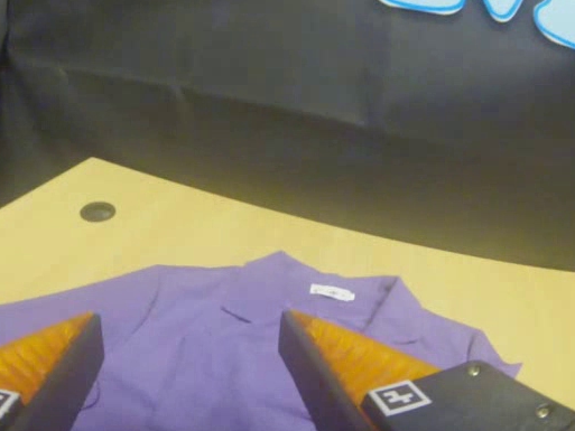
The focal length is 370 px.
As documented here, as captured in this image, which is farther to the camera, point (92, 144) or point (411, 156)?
point (92, 144)

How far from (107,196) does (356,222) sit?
395 millimetres

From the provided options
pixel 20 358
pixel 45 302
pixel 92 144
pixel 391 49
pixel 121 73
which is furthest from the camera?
pixel 92 144

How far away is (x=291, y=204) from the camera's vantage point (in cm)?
55.4

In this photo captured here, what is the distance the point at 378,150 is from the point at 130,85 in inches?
16.27

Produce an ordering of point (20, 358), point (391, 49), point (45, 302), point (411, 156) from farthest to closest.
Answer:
point (411, 156)
point (391, 49)
point (45, 302)
point (20, 358)

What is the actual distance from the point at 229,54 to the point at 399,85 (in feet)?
0.787

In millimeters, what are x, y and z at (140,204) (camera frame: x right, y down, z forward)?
(-225, -16, 522)

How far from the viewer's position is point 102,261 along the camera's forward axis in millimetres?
401

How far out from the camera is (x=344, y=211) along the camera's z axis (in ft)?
1.749

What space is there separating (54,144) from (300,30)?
1.975ft

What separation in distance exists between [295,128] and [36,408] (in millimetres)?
467

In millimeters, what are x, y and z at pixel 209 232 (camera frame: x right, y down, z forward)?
(-108, 28, 494)

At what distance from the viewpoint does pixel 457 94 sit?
0.389 meters

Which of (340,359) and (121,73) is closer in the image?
(340,359)

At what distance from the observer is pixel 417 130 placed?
0.431m

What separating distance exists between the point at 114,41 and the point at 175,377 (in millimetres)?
572

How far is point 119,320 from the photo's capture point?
1.066ft

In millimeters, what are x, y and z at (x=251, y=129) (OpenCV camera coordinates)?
(-50, -140, 502)

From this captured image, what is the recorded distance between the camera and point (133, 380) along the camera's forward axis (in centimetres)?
27.3

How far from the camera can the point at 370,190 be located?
0.501 meters

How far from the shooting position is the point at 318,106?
45.6 centimetres

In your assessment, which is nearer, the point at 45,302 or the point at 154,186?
the point at 45,302
